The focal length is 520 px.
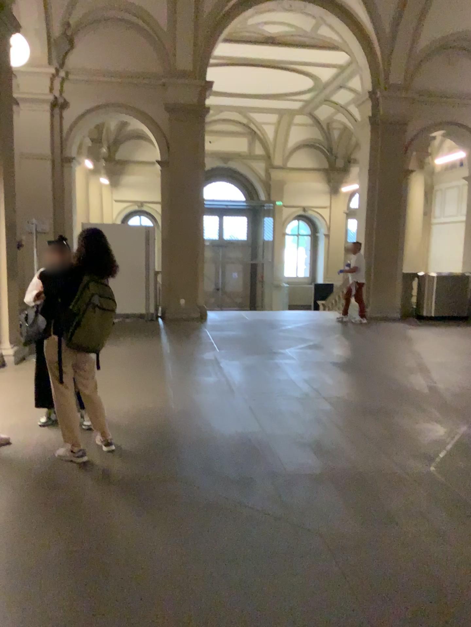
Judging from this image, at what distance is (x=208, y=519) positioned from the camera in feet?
9.53

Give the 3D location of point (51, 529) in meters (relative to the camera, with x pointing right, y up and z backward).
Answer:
(-0.98, -1.16, -2.77)

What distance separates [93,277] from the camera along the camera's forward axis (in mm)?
3434

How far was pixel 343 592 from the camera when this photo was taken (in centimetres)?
231

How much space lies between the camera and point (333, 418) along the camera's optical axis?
15.3 feet

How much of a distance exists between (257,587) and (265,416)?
238 cm

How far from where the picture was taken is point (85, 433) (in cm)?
405

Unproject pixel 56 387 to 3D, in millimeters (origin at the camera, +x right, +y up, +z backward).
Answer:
(-1222, -512, -3539)

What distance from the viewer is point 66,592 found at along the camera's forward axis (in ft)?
7.45

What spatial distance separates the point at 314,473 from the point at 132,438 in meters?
1.45

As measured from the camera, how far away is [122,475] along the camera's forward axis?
135 inches

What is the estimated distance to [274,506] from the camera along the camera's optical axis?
3064 millimetres

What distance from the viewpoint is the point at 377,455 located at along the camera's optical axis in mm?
3854

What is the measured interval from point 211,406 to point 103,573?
8.38ft

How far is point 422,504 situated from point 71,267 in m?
2.64

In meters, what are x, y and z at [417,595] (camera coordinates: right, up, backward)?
(0.80, -1.25, -2.30)
